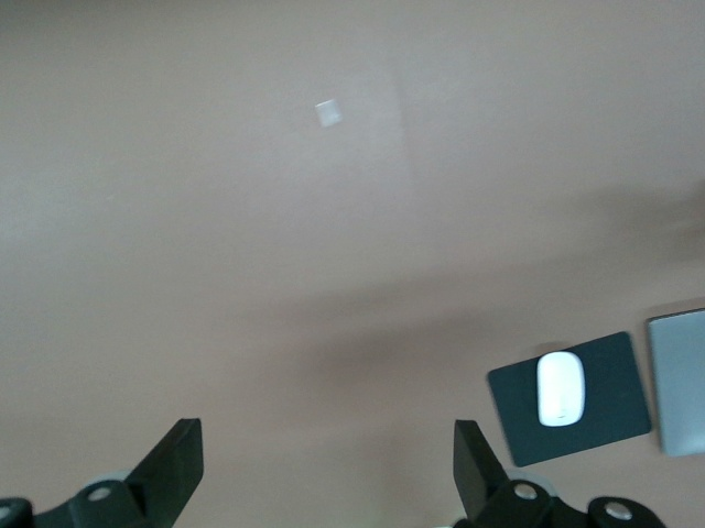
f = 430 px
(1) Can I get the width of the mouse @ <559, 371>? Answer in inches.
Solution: ~2.5 in
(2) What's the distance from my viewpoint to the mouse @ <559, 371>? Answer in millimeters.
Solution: ~586 mm
